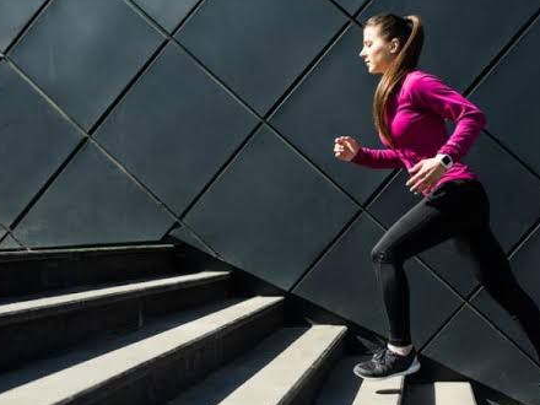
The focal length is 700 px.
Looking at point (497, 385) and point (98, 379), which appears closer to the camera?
point (98, 379)

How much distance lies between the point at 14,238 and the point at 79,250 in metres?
1.82

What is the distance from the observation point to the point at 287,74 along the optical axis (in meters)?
5.03

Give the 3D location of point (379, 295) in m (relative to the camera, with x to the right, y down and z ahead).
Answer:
(0.75, 0.63, 4.77)

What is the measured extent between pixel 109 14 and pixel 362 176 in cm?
228

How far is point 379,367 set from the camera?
319 centimetres

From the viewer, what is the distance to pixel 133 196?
5.22m

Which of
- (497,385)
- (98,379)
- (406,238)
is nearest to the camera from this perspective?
(98,379)

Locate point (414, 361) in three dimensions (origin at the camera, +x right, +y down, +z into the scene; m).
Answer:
(0.66, 0.73, 3.19)

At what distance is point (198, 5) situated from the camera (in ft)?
17.1

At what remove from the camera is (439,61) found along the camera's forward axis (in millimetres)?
4787

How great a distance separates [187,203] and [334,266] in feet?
3.84

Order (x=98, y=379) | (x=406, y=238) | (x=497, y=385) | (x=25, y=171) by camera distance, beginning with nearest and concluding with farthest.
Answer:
(x=98, y=379) → (x=406, y=238) → (x=497, y=385) → (x=25, y=171)

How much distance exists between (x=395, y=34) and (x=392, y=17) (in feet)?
0.29

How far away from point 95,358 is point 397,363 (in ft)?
4.45

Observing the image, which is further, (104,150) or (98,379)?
(104,150)

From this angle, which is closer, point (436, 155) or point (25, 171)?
point (436, 155)

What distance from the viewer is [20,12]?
546cm

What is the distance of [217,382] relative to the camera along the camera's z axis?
308 cm

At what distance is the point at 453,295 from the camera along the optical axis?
15.3ft

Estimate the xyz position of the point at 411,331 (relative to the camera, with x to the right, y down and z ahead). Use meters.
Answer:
(0.95, 0.87, 4.69)

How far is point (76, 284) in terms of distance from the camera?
3.74m

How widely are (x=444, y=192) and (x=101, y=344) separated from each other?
1.58 metres
